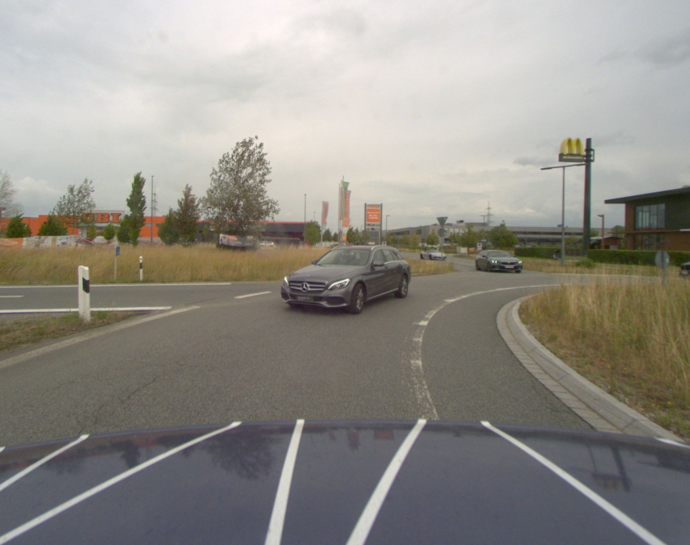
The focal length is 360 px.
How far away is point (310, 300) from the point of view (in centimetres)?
745

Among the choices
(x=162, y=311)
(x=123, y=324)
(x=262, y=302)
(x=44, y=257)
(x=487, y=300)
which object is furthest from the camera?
(x=44, y=257)

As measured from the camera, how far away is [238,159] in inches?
1131

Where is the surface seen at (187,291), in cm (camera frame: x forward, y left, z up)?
(1157, 535, -63)

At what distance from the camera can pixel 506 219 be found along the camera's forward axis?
161 ft

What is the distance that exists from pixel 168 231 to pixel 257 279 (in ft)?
101

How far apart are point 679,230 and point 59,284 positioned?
68.3 m

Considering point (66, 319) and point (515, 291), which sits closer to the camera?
point (66, 319)

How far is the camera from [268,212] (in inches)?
1211

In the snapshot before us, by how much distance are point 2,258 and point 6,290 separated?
10.4 meters

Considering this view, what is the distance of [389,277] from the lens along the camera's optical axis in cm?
920

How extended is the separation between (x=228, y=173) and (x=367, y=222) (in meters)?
23.1

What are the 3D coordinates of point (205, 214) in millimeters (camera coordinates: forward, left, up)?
(29631, 12296, 5032)

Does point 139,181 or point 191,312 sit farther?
point 139,181

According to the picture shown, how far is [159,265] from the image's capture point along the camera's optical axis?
17.1 metres

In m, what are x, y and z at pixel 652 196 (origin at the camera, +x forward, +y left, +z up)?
(56.24, -42.89, 11.05)

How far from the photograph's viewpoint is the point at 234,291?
1185 centimetres

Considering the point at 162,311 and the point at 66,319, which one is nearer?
the point at 66,319

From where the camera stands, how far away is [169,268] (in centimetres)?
1733

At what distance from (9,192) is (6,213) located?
7.24 feet

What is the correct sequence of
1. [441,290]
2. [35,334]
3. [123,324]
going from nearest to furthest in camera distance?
[35,334], [123,324], [441,290]

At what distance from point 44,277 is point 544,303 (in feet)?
62.2

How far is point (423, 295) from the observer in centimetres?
1191
